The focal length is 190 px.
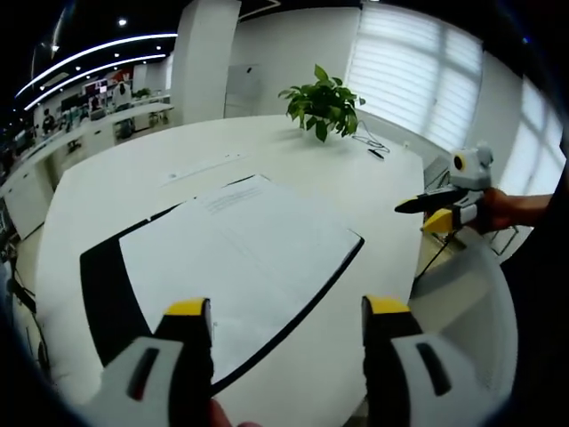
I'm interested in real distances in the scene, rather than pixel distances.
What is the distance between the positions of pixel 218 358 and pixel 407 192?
0.75 metres

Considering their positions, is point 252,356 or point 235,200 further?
point 235,200

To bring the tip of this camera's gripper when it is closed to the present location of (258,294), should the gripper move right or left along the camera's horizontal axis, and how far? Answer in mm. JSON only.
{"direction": "left", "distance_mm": 41}

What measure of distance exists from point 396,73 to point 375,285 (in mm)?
2510

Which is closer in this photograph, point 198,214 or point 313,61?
point 198,214

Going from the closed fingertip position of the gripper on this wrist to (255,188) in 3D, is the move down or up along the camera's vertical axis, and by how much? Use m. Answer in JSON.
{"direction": "up", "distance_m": 0.117}

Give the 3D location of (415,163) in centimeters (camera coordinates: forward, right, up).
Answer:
(110.1, 94.4, 36.6)

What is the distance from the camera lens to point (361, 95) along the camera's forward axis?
1.94 metres

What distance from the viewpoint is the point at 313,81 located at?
217.0 centimetres

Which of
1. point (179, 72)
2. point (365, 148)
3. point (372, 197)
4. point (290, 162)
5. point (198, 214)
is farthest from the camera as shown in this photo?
point (179, 72)

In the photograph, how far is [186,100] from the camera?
2033 millimetres

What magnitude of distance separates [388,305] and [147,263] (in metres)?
0.31

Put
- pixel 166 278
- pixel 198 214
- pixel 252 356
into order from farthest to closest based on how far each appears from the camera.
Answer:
pixel 198 214, pixel 166 278, pixel 252 356

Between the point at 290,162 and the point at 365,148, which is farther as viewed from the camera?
the point at 365,148

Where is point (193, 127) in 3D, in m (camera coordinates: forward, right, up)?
(0.841, -0.498, 0.459)

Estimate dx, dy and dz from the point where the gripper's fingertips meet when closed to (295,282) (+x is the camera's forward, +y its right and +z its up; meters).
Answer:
(0.139, 0.009, -0.040)

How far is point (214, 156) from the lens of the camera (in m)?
0.57

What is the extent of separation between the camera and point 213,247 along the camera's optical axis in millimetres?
280

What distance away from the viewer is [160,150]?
0.56 metres

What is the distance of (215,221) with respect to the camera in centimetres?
32.2

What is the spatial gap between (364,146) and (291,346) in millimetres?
1130

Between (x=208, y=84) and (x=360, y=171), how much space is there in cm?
271.9

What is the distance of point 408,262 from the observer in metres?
0.33

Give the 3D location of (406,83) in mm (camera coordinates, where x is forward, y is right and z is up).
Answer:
(1497, 1452, 1572)

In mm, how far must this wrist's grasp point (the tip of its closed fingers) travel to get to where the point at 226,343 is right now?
131

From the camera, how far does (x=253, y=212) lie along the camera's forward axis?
1.184 feet

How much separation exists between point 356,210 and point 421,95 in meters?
2.24
